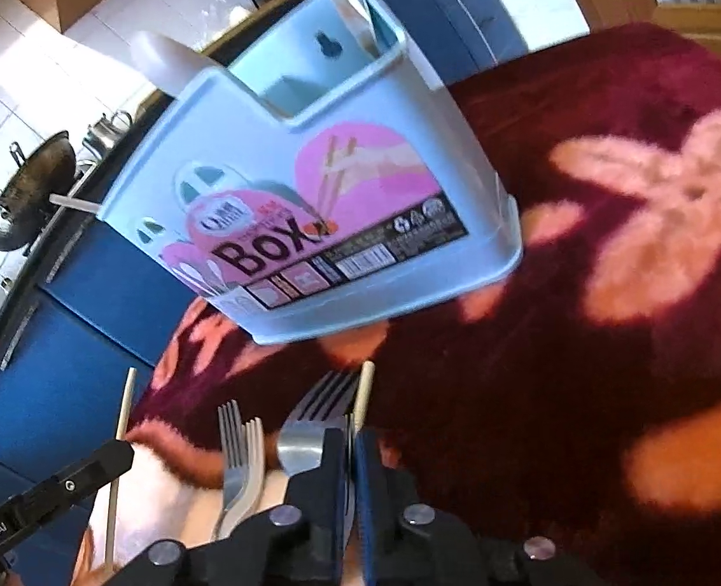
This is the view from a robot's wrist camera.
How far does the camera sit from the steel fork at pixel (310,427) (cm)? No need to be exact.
Approximately 15 cm.
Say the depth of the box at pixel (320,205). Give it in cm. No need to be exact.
The depth is 15 cm.
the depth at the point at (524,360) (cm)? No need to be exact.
It's roughly 13 cm from the lens.
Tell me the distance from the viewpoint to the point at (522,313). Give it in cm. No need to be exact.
Around 14 cm.
